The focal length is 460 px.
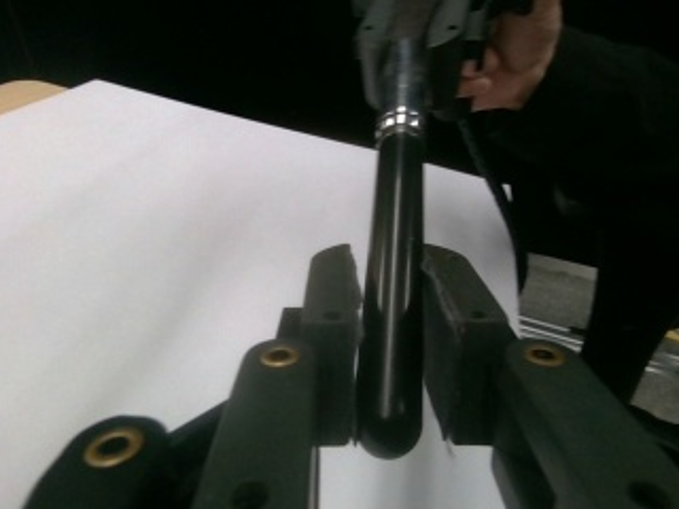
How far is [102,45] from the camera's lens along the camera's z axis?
45.40 inches

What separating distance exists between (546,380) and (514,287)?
12.29 inches

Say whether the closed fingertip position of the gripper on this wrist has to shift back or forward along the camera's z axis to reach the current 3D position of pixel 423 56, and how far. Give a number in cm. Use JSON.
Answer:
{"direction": "forward", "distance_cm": 2.6}

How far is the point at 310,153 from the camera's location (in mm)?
480

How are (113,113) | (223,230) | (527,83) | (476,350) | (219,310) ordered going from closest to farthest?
(476,350)
(527,83)
(219,310)
(223,230)
(113,113)

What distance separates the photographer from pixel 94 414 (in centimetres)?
21.8

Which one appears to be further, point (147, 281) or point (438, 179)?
point (438, 179)

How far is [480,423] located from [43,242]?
0.323 metres

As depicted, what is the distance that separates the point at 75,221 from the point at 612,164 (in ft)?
1.226

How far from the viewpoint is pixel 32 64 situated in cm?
126.3

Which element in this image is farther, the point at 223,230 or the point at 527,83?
the point at 223,230

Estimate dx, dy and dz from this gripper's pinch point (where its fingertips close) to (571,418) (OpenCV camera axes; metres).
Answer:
(0.017, 0.012, -0.060)

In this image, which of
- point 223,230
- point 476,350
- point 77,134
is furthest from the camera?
point 77,134

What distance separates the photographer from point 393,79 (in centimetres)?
14.2

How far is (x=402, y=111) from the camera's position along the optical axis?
13.2 cm

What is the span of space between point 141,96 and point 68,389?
1.325ft

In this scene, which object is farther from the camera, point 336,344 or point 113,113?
point 113,113

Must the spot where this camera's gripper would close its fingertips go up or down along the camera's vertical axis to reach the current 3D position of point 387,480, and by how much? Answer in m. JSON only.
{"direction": "down", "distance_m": 0.099}

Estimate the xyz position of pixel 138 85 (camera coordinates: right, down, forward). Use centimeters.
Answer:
(-51.7, -43.5, 118.6)

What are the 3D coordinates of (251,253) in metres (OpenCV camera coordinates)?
(-0.064, -0.001, 0.335)

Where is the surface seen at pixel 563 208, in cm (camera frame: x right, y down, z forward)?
(19.3, -3.9, 39.4)

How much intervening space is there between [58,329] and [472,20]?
0.254m

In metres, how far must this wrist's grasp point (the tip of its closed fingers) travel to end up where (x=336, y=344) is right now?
0.042

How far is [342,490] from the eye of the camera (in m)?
0.209

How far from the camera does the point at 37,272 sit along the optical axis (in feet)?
0.935

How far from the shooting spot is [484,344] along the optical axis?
7.0cm

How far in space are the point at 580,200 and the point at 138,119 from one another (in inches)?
17.05
